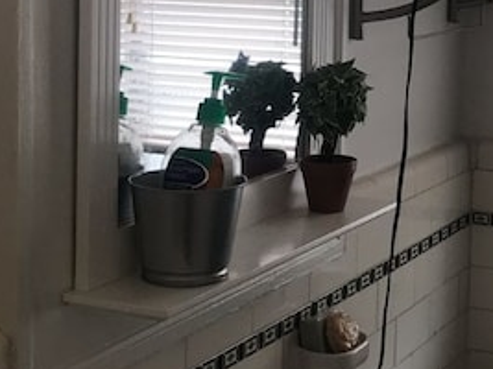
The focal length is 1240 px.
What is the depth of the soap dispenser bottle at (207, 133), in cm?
142.6
